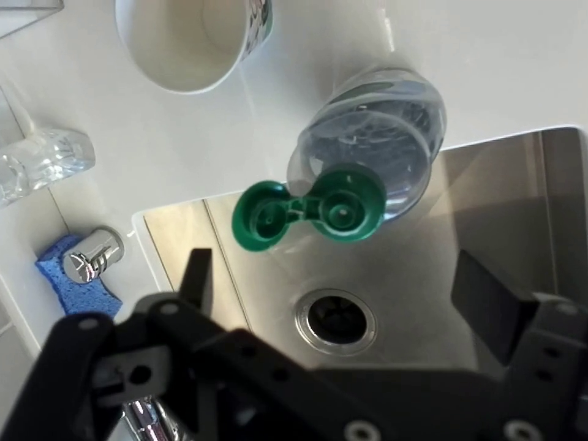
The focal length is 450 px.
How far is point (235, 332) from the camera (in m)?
0.097
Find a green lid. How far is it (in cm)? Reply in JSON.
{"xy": [343, 203], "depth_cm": 16.7}
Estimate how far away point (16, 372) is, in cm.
45.3
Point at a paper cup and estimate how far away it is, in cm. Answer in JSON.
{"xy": [188, 37], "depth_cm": 34.9}
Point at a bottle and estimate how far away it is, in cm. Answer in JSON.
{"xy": [16, 169], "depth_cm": 40.9}
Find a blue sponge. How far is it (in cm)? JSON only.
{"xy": [87, 297], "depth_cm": 50.1}
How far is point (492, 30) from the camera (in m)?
0.319
